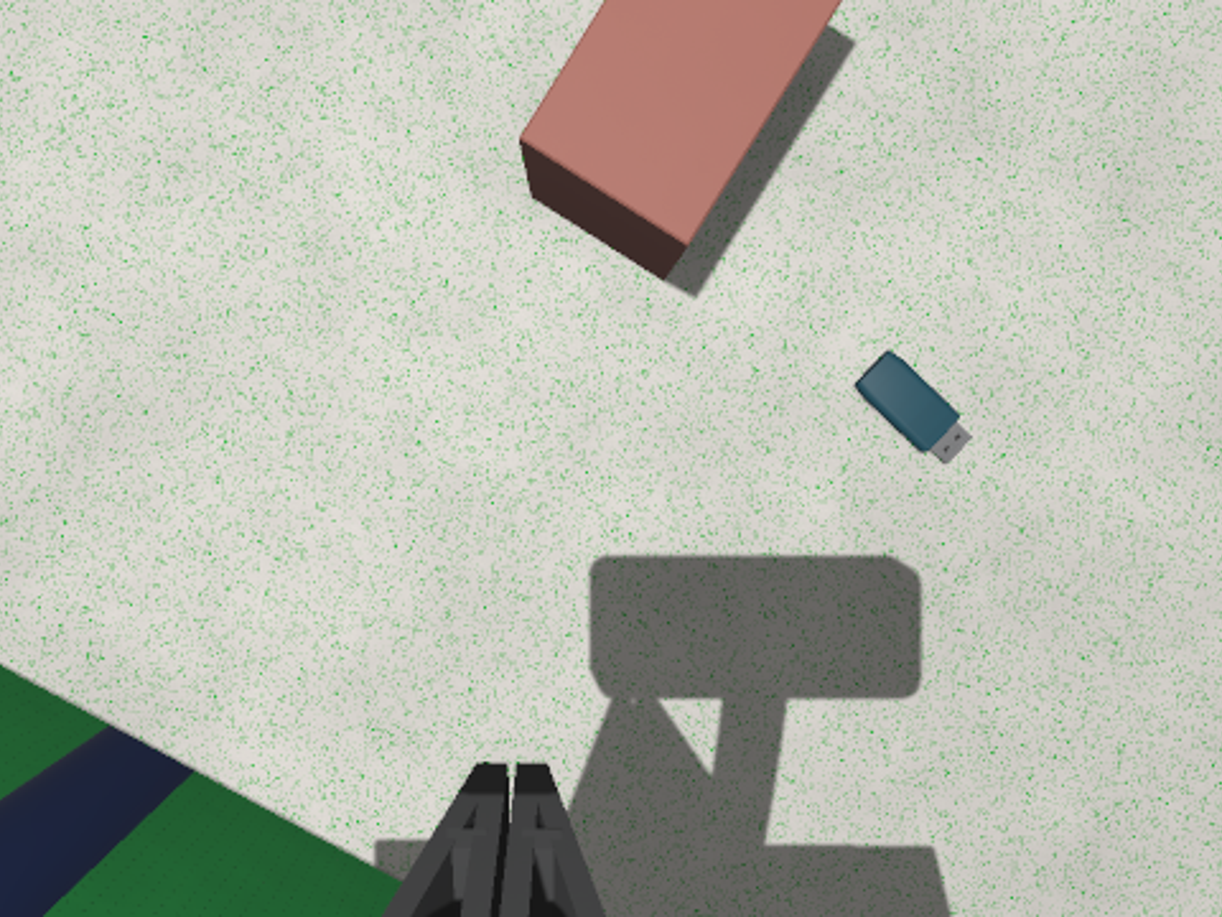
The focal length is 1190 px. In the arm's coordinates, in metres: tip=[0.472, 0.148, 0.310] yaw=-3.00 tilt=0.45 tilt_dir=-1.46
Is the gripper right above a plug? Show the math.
Plug: at (912, 406)
Where the gripper would land: (553, 544)
Gap right in the image ≈ 0.133 m
Gap up in the image ≈ 0.055 m
Image right, in the arm's axes = (cos(yaw), sin(yaw)) = (cos(-3.00), sin(-3.00)) = (-0.990, -0.141)
Image up, in the arm's axes = (-sin(yaw), cos(yaw)) = (0.141, -0.990)
Move = gap right × image right + gap up × image up = 0.133 × (-0.990, -0.141) + 0.055 × (0.141, -0.990) = (-0.124, -0.073) m
Target = tip + move = (0.472, 0.148) + (-0.124, -0.073) = (0.348, 0.075) m
Length of the move = √((-0.124)² + (-0.073)²) = 0.144 m
Lined up (within 0.02 m)? 0.144 ≥ 0.02, so no
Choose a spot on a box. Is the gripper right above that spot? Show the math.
Box: at (663, 115)
Where the gripper would land: (553, 544)
Gap right in the image ≈ 0.032 m
Gap up in the image ≈ 0.138 m
Image right, in the arm's axes = (cos(yaw), sin(yaw)) = (cos(-3.00), sin(-3.00)) = (-0.990, -0.141)
Image up, in the arm's axes = (-sin(yaw), cos(yaw)) = (0.141, -0.990)
Move = gap right × image right + gap up × image up = 0.032 × (-0.990, -0.141) + 0.138 × (0.141, -0.990) = (-0.012, -0.141) m
Target = tip + move = (0.472, 0.148) + (-0.012, -0.141) = (0.460, 0.007) m
Length of the move = √((-0.012)² + (-0.141)²) = 0.142 m
Lined up (within 0.02 m)? 0.142 ≥ 0.02, so no
